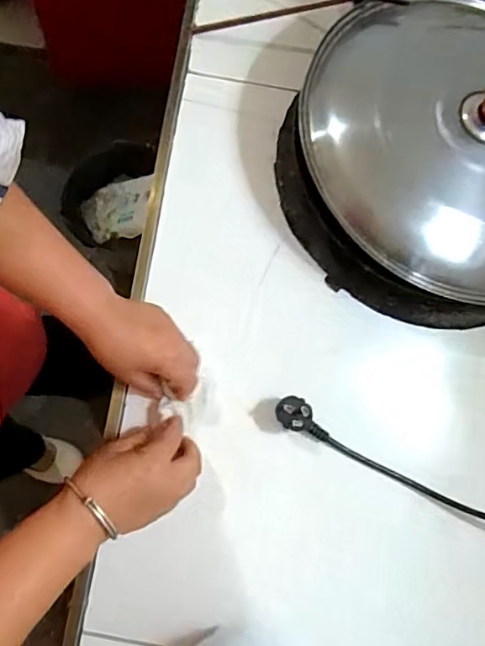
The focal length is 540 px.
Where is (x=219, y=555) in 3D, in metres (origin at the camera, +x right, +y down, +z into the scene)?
(-0.029, 0.247, 0.596)

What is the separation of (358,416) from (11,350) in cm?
41.6

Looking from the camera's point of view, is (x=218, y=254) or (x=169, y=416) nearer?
(x=169, y=416)

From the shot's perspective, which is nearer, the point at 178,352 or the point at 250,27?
the point at 178,352

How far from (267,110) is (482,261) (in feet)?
0.935

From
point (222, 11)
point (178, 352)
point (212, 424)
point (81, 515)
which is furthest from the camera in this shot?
point (222, 11)

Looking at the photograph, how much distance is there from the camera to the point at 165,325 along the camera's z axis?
49.5 cm

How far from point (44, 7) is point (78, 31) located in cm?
7.8

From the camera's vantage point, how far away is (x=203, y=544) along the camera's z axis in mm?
599

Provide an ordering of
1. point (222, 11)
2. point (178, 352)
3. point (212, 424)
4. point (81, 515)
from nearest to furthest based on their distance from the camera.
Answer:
1. point (81, 515)
2. point (178, 352)
3. point (212, 424)
4. point (222, 11)

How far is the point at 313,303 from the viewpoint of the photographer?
1.979 feet

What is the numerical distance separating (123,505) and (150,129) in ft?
3.077

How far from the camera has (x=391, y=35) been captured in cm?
58.8

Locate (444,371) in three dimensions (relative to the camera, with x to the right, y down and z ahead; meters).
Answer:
(0.210, 0.049, 0.615)

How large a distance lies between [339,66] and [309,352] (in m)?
0.317

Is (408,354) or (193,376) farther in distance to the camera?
(408,354)

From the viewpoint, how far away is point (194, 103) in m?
0.611

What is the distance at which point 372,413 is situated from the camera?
0.615 m

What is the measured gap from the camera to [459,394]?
61.6 cm

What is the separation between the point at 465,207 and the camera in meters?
0.551

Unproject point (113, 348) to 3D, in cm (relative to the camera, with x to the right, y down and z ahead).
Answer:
(-11.8, 2.2, 47.5)

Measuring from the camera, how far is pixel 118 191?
1145 mm

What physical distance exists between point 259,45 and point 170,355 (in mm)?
398
